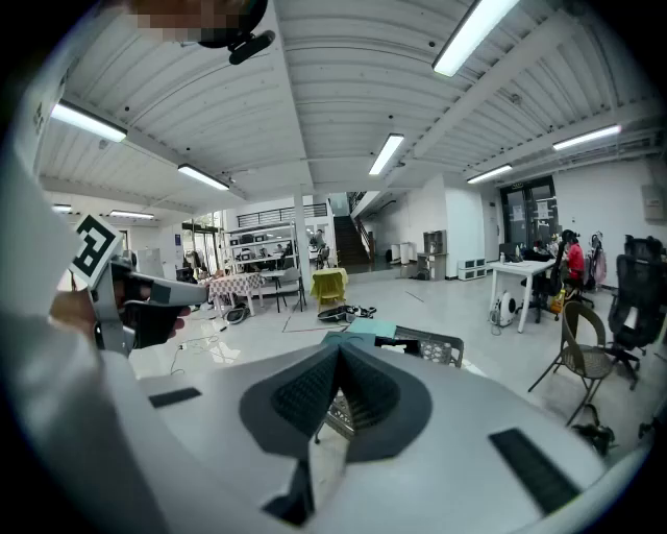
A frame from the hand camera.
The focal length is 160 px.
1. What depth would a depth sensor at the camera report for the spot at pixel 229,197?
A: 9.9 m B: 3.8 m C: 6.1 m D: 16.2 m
B
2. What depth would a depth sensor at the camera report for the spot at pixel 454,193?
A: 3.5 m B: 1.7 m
A
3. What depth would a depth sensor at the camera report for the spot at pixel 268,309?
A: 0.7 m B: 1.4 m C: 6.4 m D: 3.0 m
D
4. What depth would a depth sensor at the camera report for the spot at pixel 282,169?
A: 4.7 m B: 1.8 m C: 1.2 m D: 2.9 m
D
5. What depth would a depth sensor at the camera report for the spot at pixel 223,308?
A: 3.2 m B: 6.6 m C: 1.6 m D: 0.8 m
A
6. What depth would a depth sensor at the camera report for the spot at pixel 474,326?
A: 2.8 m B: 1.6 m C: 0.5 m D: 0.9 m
B
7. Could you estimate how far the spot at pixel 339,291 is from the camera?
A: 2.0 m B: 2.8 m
B
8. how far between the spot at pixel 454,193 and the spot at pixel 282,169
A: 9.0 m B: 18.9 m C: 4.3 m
C
